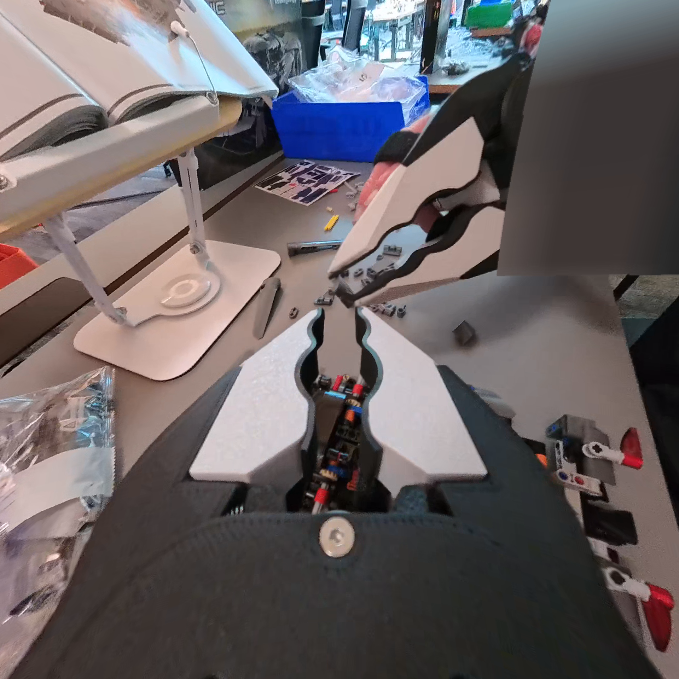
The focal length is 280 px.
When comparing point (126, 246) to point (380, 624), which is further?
point (126, 246)

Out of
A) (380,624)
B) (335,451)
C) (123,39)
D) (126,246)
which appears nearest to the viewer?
(380,624)

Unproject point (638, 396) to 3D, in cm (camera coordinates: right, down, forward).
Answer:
(24.3, 4.6, 23.2)

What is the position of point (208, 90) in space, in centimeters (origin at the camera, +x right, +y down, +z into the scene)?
(-12.1, -23.0, 26.3)

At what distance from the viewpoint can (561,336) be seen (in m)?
0.276

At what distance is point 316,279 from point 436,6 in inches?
74.49

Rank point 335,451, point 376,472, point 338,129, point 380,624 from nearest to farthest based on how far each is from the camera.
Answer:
1. point 380,624
2. point 376,472
3. point 335,451
4. point 338,129

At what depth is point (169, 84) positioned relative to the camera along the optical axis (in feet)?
0.766

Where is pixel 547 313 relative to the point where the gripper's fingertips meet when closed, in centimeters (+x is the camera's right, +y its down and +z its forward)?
(21.6, -1.2, 14.4)

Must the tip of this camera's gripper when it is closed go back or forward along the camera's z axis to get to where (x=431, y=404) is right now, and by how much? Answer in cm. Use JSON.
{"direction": "back", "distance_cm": 7.2}

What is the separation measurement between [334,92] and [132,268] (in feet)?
1.738

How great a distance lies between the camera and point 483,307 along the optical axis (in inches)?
12.17

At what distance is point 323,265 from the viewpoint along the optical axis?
15.01 inches

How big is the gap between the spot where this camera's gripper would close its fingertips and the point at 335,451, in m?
0.096

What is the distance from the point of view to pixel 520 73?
0.446 feet

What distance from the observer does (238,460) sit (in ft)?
0.216

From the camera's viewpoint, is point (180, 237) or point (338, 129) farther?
point (338, 129)

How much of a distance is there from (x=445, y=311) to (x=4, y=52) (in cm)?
36.8

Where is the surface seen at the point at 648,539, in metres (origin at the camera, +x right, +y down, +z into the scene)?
(0.189, 0.122, 0.174)

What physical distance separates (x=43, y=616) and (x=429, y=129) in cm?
33.1

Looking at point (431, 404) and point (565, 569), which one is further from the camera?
point (431, 404)

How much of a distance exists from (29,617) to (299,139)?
74.6 cm

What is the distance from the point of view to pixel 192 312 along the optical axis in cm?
33.8

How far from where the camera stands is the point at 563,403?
233mm

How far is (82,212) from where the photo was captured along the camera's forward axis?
2.448 meters

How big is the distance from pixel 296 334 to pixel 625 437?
0.635ft

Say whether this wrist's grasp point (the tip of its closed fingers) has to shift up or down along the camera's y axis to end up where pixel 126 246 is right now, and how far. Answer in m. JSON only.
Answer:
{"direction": "up", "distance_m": 0.135}
